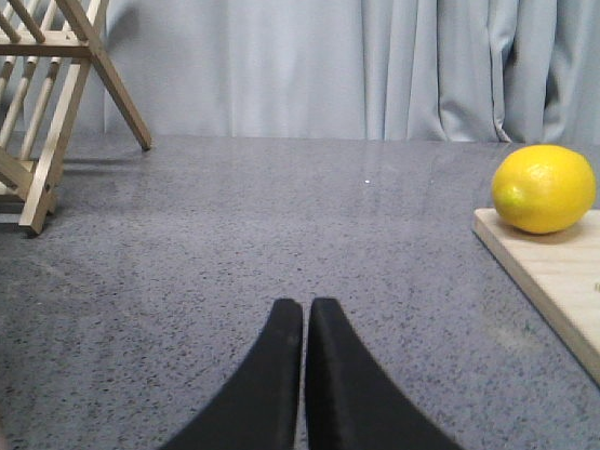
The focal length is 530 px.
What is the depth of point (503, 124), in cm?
76.8
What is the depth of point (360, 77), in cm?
74.7
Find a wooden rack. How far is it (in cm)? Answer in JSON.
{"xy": [25, 77], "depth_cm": 50.3}
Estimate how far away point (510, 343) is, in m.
0.298
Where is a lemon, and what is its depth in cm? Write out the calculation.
Location: (544, 188)
Edges: (544, 144), (544, 234)
Span in pixels = 234 - 144 = 90 px
True span ≈ 6.7 cm
Depth = focal length × true span / span in pixels = 530 × 6.7 / 90 = 39.5 cm
